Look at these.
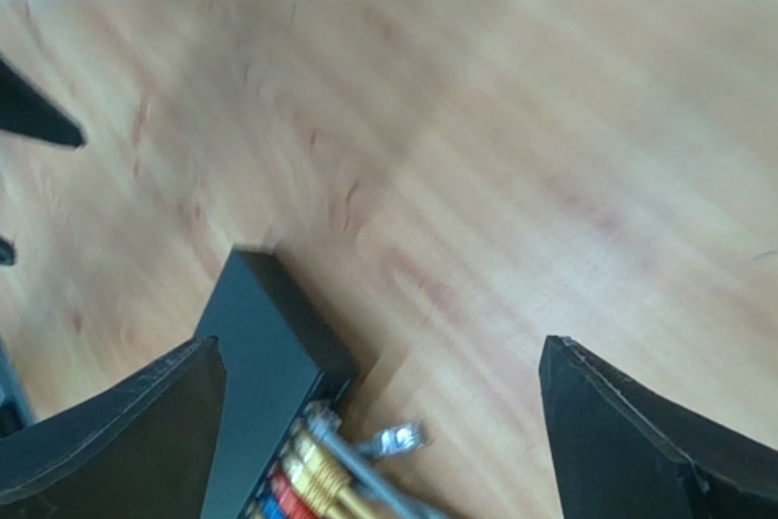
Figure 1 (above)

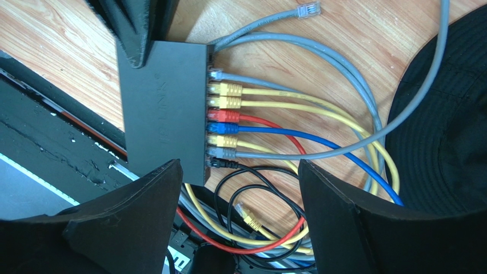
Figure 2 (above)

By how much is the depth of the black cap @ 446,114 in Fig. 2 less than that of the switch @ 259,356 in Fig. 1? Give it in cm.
12.3
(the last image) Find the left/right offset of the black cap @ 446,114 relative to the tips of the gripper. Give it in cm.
right 20.0
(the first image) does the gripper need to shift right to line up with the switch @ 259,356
No.
